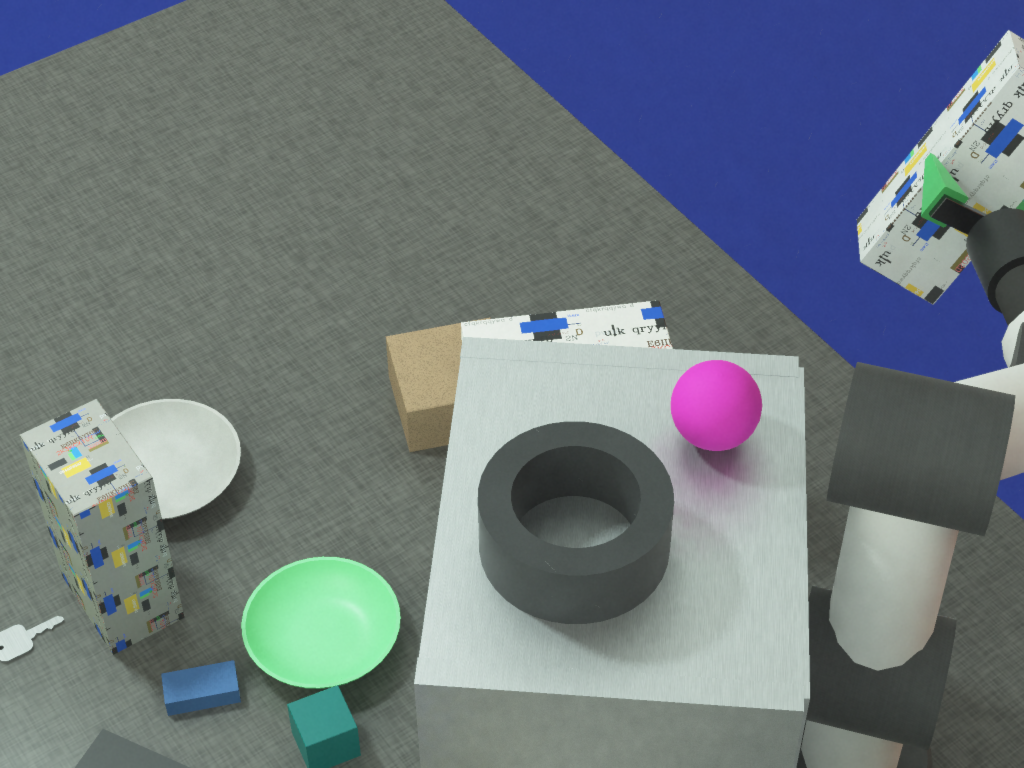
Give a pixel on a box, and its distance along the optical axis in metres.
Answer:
(972, 160), 1.515 metres

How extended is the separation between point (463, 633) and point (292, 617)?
0.408 m

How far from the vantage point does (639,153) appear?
312.8 centimetres

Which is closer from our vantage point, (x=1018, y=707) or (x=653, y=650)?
(x=653, y=650)

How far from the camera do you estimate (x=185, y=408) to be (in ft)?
5.351

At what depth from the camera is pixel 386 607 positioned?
149.9 cm

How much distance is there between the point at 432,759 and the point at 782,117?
2181mm

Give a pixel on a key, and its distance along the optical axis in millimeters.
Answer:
[22,639], 1498 millimeters

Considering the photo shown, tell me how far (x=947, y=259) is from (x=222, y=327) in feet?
2.064

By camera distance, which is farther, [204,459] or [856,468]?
[204,459]

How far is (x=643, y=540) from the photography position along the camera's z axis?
1.114 metres

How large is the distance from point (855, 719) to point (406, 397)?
491 millimetres

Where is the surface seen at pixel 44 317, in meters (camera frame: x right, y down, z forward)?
(-0.416, -0.059, 1.732)

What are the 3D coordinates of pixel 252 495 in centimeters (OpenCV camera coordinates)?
(-21.3, 9.2, 159.6)

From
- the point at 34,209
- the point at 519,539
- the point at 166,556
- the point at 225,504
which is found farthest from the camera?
the point at 34,209

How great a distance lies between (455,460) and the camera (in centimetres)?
121.6

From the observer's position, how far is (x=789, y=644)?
44.22 inches

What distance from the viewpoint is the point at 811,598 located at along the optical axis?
129.7cm

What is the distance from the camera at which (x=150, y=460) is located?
161.6 centimetres
